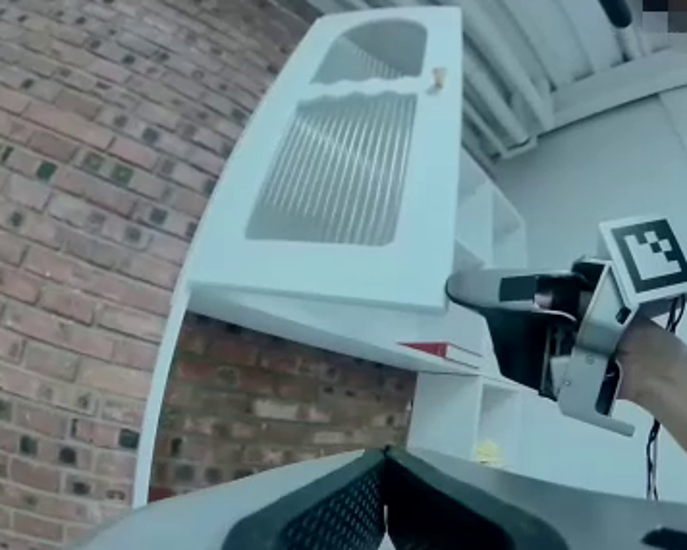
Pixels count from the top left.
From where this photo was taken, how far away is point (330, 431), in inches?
29in.

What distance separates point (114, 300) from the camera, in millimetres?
517mm.

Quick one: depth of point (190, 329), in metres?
0.59m.

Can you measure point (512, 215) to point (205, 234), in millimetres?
1039mm.

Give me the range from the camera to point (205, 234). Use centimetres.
35cm.

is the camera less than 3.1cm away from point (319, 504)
No.

